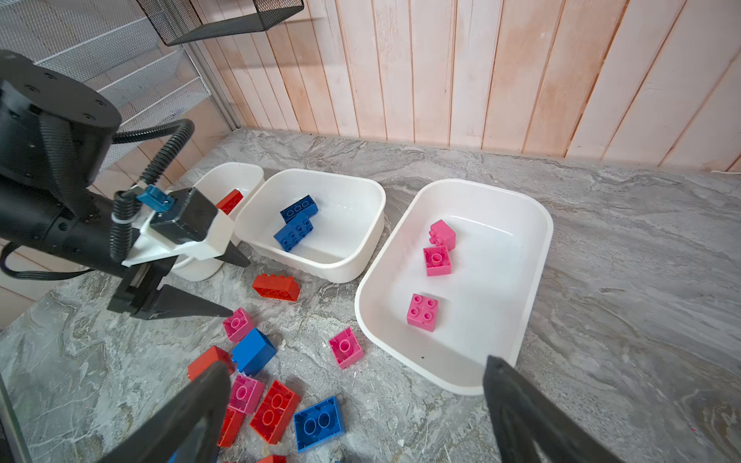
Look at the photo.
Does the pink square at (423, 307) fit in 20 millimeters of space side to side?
no
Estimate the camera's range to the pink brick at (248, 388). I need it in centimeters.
~31.3 centimeters
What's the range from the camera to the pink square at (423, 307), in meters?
~0.317 meters
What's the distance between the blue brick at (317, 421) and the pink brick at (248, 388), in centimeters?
~10.0 centimeters
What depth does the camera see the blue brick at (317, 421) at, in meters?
~0.269 meters
